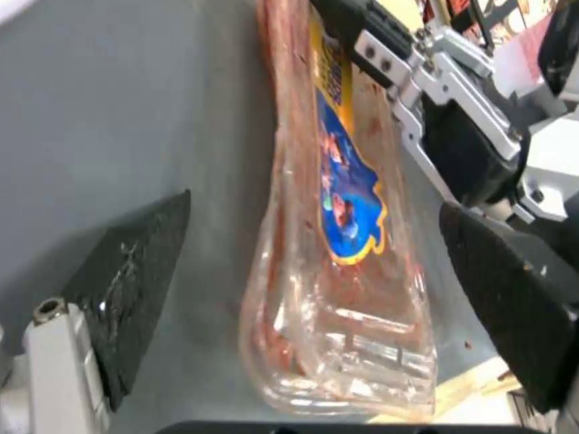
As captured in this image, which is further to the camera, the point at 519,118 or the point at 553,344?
the point at 519,118

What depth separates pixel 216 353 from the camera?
0.11 m

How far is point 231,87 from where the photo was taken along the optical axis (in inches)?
6.15

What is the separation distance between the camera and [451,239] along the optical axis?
0.387 ft

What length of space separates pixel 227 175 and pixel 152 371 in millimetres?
66

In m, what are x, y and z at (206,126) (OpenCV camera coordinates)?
(-0.035, -0.029, 0.137)

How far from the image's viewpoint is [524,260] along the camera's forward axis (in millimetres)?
87

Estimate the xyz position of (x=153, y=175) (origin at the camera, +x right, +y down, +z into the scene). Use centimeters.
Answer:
(-4.7, -1.1, 11.1)

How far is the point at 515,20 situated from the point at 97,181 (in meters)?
1.65

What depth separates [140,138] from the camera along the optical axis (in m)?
0.11

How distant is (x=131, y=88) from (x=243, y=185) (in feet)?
0.17

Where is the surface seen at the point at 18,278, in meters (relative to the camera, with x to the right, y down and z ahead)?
(-0.065, 0.011, 0.077)

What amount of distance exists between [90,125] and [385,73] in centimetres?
14.7

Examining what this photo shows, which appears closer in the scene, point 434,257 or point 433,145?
point 433,145

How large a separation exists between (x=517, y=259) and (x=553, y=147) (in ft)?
0.39

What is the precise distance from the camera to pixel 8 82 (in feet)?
0.28

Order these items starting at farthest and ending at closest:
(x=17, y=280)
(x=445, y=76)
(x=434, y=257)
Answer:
(x=434, y=257) → (x=445, y=76) → (x=17, y=280)

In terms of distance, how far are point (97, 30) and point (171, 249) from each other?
6.3 centimetres

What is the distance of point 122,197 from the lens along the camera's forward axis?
0.10 metres

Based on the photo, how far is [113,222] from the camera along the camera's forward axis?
97mm

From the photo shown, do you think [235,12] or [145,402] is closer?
[145,402]

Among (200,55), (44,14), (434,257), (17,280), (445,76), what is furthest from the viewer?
(434,257)

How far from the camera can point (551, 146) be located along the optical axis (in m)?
0.17
